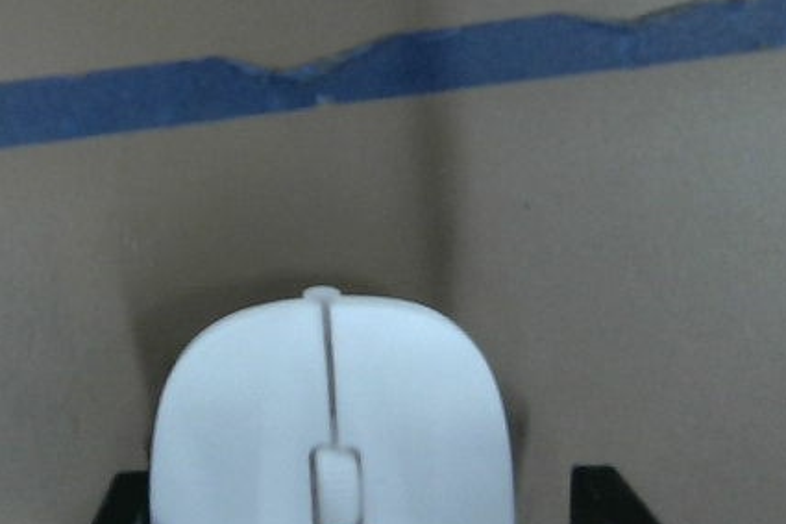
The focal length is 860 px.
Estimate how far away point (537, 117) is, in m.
0.141
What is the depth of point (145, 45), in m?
0.132
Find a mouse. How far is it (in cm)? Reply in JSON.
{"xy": [333, 450], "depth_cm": 13.3}
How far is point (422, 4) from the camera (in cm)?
13.4
